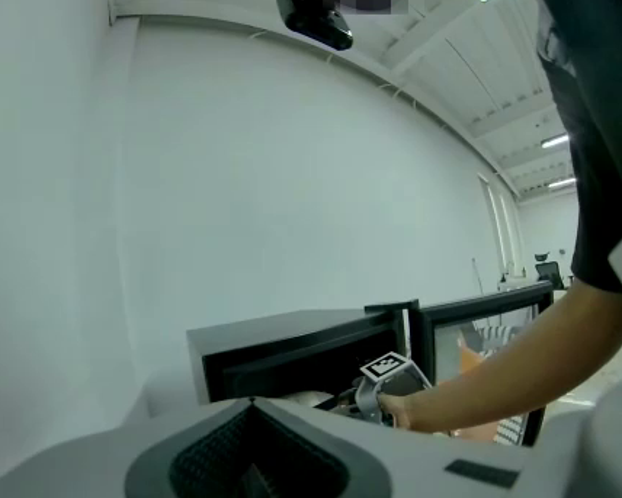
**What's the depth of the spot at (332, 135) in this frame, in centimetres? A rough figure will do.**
120 centimetres

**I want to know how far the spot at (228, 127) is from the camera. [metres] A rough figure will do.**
0.89 metres

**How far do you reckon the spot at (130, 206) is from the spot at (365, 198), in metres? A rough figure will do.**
1.10 metres

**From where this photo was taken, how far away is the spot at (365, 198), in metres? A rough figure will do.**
1.23 metres

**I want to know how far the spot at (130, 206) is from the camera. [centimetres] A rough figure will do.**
61 centimetres

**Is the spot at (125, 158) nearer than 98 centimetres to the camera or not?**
yes

